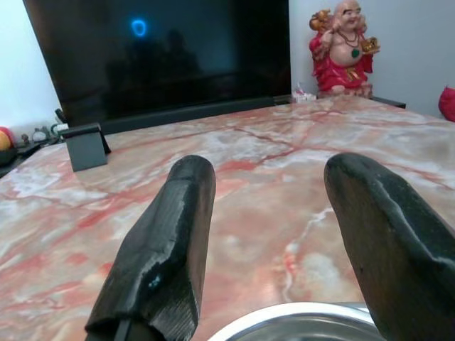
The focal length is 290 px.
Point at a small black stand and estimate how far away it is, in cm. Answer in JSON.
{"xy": [86, 141], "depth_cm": 56.4}
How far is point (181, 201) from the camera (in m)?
0.07
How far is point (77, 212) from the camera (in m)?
0.41
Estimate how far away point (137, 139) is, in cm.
70.7
